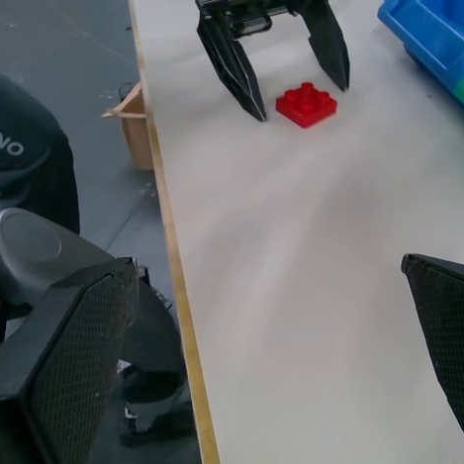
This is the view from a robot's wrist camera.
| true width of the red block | 3.4 cm. |
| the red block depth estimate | 26.3 cm. |
